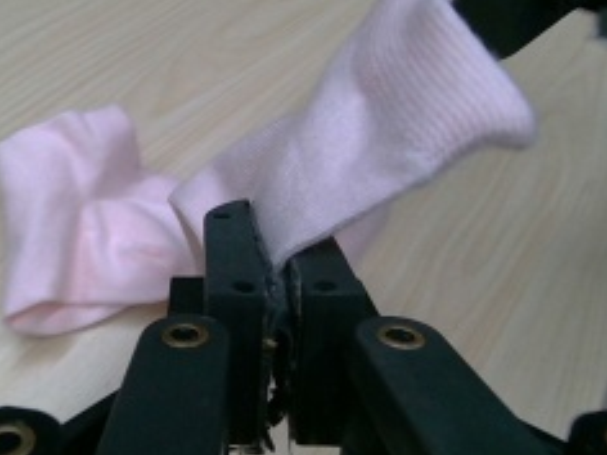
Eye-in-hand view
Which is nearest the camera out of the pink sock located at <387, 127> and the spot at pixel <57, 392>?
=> The pink sock located at <387, 127>.
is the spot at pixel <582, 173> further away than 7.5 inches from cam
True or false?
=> True.
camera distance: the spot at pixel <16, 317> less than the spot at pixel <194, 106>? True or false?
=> True.
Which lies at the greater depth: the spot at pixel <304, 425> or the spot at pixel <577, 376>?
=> The spot at pixel <577, 376>.
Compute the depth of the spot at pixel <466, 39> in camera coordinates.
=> Around 3.7 inches.
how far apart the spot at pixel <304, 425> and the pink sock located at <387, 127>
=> Around 2.0 inches.
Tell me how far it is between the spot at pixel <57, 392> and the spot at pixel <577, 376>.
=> Around 8.0 inches.
